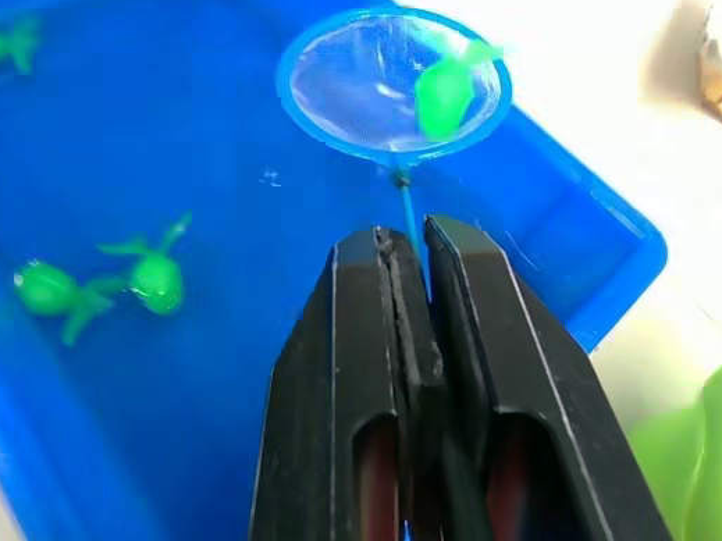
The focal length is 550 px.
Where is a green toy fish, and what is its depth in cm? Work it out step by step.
Location: (50, 291)
Edges: (40, 260), (98, 314)
Apparent size = √((98 − 40)² + (314 − 260)²) = 79 px
True size ≈ 2.9 cm
Depth = focal length × true size / apparent size = 550 × 2.9 / 79 = 20.2 cm
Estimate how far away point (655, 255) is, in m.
0.19
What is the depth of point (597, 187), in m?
0.20
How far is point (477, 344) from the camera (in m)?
0.06
